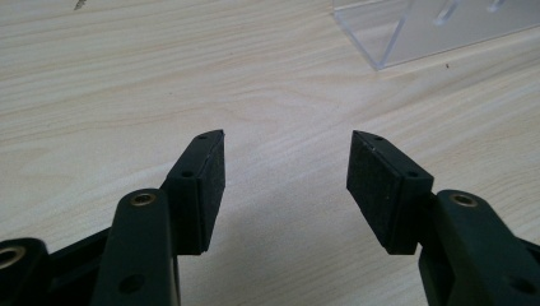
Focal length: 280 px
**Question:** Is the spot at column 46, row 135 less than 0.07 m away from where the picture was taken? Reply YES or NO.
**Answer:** NO

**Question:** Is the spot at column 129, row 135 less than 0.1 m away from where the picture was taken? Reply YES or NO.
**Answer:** NO

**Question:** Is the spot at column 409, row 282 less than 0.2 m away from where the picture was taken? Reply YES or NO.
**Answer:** YES

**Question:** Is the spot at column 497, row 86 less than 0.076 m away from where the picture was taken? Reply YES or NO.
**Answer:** NO

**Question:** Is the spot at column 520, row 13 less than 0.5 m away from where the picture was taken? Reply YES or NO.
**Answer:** YES

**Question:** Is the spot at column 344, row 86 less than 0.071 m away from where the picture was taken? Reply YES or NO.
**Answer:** NO

